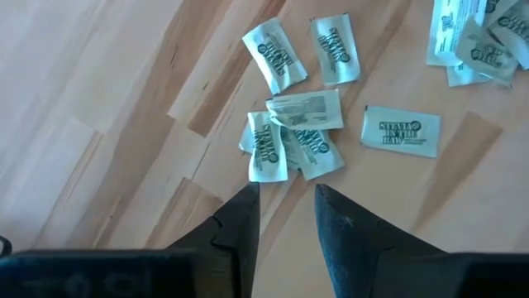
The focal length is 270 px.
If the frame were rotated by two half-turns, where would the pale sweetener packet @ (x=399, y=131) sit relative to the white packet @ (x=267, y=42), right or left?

Right

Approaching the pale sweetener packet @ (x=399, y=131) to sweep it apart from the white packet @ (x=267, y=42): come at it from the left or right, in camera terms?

Left

